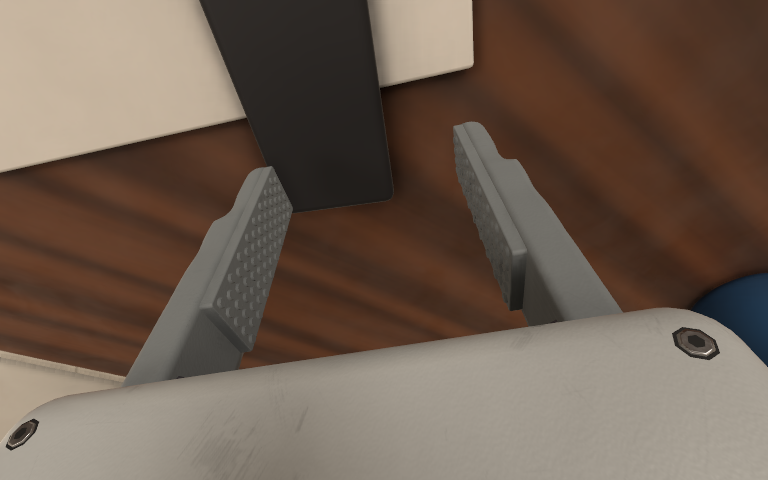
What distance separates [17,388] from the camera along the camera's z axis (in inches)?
61.58

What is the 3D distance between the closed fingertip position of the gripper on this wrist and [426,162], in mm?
52

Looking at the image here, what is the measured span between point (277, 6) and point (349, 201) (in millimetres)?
86

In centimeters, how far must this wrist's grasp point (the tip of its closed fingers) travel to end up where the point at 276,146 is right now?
4.5

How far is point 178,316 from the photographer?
8.1 centimetres

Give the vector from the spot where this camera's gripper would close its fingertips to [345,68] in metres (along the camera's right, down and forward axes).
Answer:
(-0.008, -0.036, -0.008)

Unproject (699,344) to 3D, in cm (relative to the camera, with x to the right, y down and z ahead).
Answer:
(3.7, 1.2, 4.0)

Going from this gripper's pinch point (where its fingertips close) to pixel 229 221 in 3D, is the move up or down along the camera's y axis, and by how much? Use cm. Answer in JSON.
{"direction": "down", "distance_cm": 2.6}

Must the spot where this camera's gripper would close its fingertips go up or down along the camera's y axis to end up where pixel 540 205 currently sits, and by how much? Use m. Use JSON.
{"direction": "down", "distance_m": 0.024}

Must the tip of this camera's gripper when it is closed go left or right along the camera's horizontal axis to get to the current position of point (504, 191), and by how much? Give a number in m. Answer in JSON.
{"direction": "right", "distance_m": 0.039}

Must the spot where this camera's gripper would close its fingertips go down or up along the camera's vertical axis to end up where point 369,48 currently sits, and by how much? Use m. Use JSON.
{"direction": "up", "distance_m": 0.042}

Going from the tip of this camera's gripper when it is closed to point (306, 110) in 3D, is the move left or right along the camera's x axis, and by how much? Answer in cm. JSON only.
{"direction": "left", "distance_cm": 2.6}

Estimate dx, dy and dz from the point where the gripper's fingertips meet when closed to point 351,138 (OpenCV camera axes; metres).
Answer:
(-0.008, -0.014, 0.011)

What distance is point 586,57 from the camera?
0.15 meters

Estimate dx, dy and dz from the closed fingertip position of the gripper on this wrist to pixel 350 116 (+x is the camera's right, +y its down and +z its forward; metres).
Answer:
(-0.007, -0.022, 0.005)

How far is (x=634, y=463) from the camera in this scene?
0.110 feet

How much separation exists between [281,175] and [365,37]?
0.07m

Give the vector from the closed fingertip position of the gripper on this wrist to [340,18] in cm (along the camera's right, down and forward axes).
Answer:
(-0.9, -4.9, -1.9)

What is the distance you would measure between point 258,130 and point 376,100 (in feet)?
0.18

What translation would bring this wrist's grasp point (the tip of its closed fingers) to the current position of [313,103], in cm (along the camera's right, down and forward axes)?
(-2.3, -2.5, 0.1)
